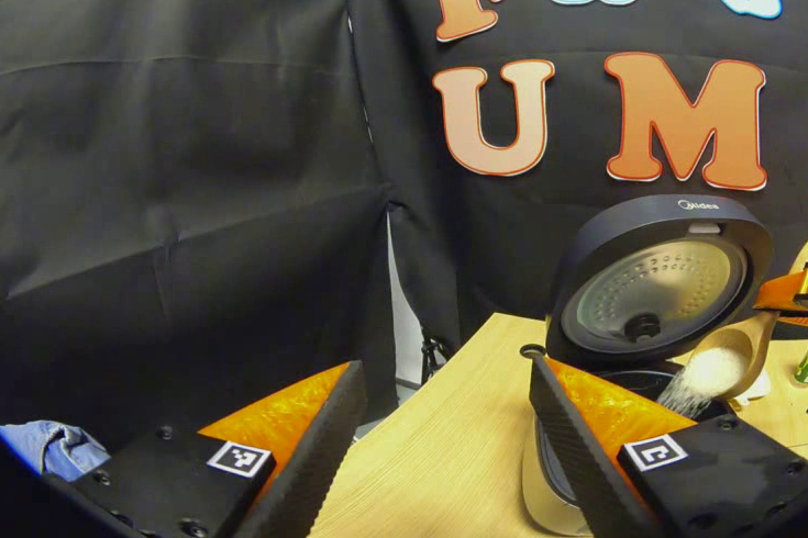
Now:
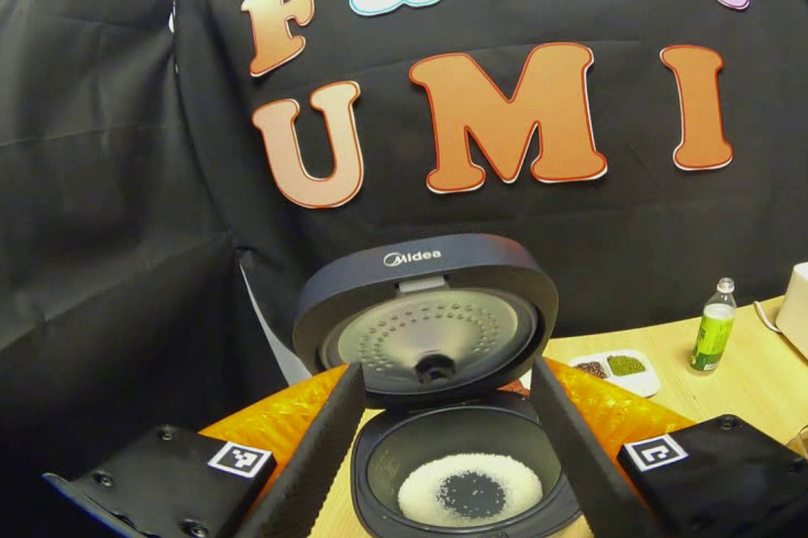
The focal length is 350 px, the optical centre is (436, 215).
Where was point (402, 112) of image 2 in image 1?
[592, 98]
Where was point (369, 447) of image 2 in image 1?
hidden
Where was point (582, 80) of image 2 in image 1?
[755, 98]
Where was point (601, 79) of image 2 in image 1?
[770, 101]
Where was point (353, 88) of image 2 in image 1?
[548, 67]
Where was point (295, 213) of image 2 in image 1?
[459, 178]
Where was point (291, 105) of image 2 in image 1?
[479, 74]
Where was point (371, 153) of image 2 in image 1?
[555, 130]
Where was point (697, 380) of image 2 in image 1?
[795, 390]
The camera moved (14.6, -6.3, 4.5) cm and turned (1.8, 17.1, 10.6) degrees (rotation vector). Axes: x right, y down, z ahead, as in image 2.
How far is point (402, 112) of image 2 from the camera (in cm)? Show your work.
Match in image 1: (592, 98)
Lens distortion: too large to triangulate
Depth ≈ 70.4 cm
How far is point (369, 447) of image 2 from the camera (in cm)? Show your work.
Match in image 1: hidden, so can't triangulate
Depth ≈ 29.5 cm
